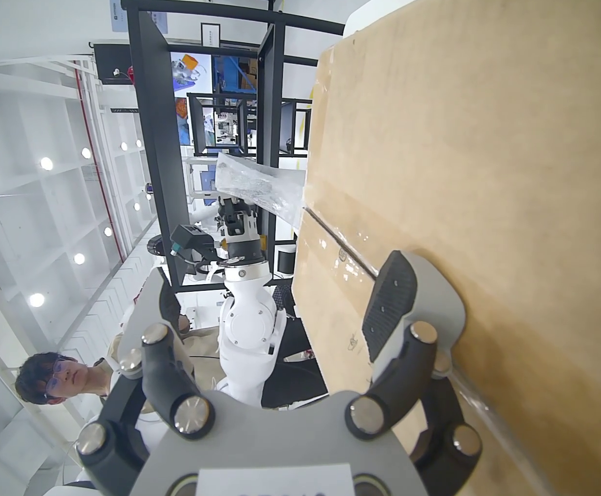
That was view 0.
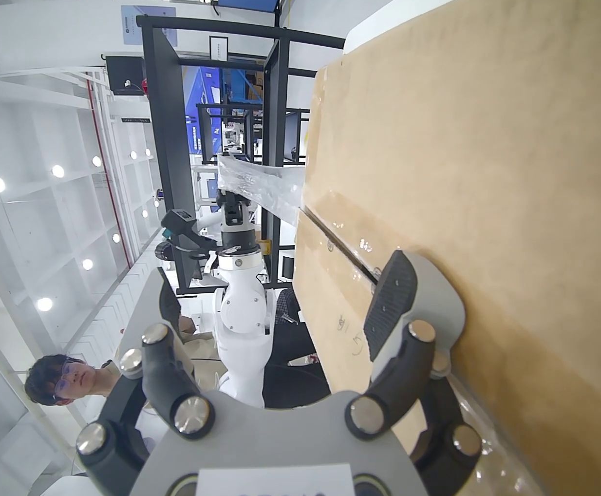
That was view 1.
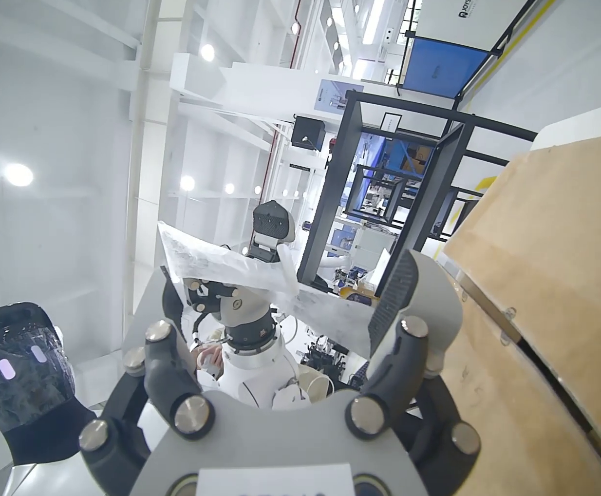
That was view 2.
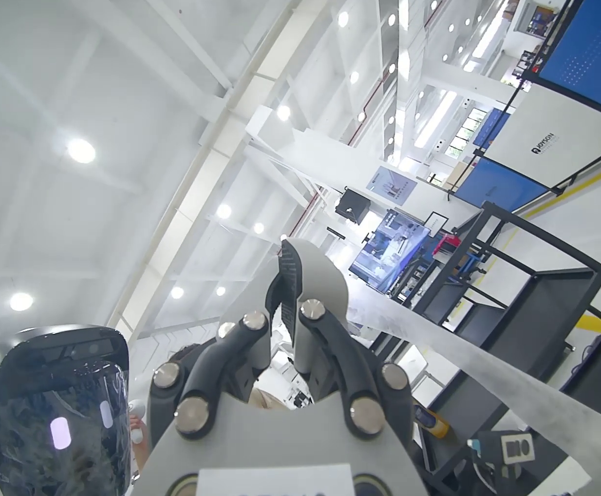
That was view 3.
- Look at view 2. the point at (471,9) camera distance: 2.091 metres
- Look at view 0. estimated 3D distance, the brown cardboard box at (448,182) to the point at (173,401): 0.111 metres
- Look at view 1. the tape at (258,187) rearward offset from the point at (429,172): 0.221 metres
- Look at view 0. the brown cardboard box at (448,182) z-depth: 0.085 metres
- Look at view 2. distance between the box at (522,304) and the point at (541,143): 0.530 metres
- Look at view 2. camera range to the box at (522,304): 0.129 metres
